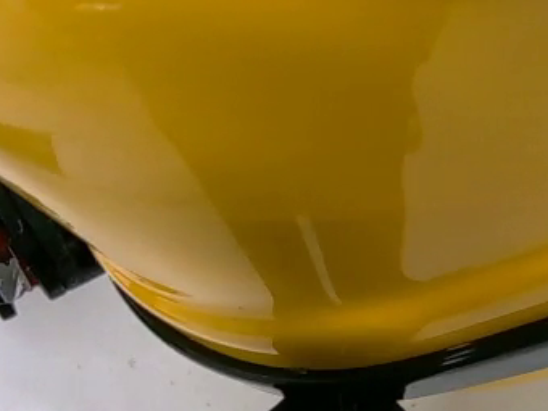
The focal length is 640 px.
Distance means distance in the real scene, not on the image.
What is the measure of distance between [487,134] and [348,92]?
0.02 m

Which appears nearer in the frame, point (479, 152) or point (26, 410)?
point (479, 152)

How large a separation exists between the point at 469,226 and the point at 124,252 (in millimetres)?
45

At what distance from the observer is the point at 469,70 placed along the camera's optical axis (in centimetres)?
6.4

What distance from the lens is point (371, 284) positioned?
0.288ft

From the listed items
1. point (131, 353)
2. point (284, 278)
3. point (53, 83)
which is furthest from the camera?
point (131, 353)

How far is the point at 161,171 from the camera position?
72 millimetres

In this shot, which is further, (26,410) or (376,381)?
(26,410)

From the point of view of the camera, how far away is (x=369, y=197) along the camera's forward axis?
7.5cm

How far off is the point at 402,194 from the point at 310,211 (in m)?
0.01

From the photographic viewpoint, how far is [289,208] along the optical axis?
0.248 ft

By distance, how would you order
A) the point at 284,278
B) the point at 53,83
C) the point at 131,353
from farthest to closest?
the point at 131,353, the point at 284,278, the point at 53,83

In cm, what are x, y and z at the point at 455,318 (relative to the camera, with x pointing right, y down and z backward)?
(2.7, 1.7, -9.2)

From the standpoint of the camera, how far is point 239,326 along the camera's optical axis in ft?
0.32

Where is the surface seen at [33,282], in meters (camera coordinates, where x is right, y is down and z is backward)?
(-0.062, 0.021, -0.175)

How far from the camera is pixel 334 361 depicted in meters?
0.10

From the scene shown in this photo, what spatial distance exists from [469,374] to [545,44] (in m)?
0.06

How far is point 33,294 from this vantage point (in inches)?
12.78

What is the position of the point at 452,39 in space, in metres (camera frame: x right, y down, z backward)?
(0.017, -0.016, -0.062)

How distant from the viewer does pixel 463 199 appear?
7.7 centimetres

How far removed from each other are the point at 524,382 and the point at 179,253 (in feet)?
0.54

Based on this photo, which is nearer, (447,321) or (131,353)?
(447,321)
